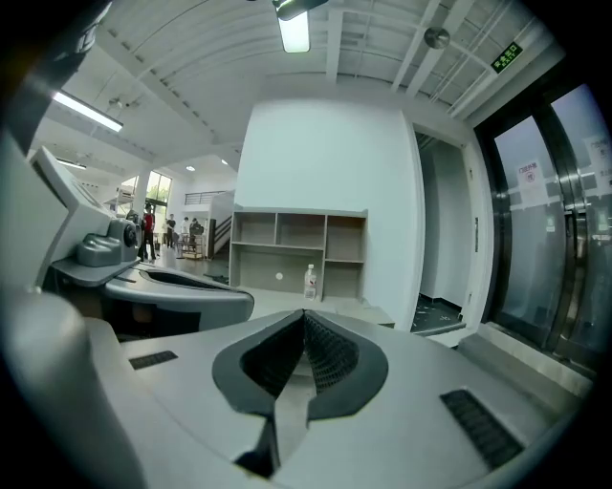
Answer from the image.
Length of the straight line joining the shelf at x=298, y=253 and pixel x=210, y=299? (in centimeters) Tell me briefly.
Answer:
It comes to 90 cm.
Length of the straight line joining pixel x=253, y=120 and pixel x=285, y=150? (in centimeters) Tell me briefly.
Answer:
It comes to 53 cm.
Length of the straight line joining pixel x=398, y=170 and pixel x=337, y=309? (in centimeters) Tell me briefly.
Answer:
It comes to 112 cm.
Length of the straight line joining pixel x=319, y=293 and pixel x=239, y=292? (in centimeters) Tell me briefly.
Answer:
It comes to 82 cm.
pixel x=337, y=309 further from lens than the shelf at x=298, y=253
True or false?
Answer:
False.
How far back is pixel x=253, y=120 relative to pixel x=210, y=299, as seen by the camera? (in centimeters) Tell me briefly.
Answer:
98 cm more distance.
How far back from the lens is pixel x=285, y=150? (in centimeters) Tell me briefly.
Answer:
102 cm from the camera.
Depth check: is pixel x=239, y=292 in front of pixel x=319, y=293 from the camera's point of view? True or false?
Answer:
True.
